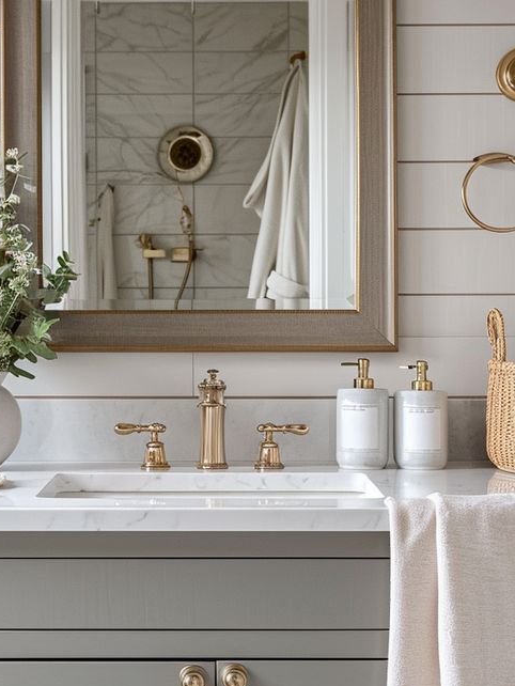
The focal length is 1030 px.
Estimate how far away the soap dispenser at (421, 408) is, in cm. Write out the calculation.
Endpoints: (421, 360), (420, 469)
Actual size ≈ 19.3 cm
Size in the image = √((421 - 420)² + (469 - 360)²) = 109 px
Distance from the camera = focal length × actual size / size in the image = 1030 × 19.3 / 109 = 182.4 cm
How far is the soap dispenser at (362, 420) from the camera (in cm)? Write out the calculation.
Endpoints: (362, 357), (362, 469)
Actual size ≈ 19.9 cm
Size in the image = 469 - 357 = 112 px
Distance from the camera = focal length × actual size / size in the image = 1030 × 19.9 / 112 = 183.0 cm
